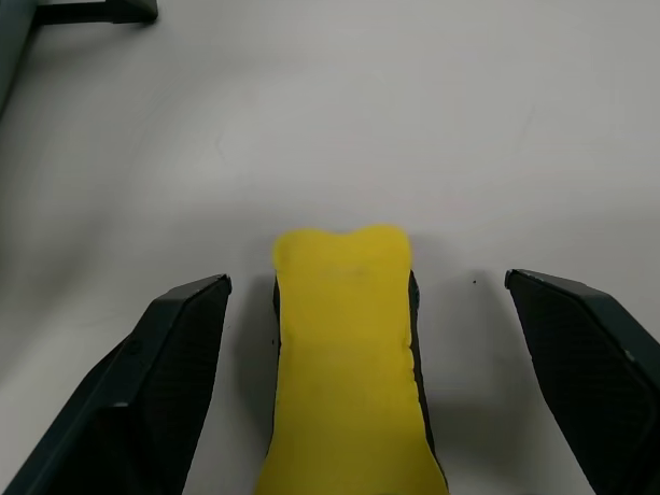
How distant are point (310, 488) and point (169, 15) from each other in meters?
0.174

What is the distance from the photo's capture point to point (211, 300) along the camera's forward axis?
0.086 meters

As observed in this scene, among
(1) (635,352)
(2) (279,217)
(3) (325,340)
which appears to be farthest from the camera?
(2) (279,217)

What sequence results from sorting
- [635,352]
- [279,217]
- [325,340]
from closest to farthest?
[635,352] → [325,340] → [279,217]

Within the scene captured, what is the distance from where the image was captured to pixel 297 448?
0.078m

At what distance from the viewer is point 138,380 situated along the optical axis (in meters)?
0.060

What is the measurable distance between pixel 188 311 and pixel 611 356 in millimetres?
70

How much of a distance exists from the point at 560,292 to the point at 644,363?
0.066ft

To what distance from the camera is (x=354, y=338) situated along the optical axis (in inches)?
3.55

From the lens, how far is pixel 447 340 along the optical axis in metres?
0.107

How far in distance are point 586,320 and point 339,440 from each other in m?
0.048

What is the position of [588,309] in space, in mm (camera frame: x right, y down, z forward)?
(44, 11, 73)

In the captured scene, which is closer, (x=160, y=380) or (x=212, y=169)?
(x=160, y=380)

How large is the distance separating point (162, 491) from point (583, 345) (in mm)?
74

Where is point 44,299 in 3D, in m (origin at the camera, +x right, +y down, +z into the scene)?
(-0.079, 0.014, 0.114)

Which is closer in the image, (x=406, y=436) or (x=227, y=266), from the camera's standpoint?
(x=406, y=436)

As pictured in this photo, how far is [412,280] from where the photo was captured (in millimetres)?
104

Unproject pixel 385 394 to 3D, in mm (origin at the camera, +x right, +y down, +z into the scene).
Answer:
(11, 29, 84)

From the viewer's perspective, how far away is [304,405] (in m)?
0.083

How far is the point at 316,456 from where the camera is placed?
0.254 feet

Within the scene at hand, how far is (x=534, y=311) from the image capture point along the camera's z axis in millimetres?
89

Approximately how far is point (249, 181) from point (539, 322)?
89 millimetres
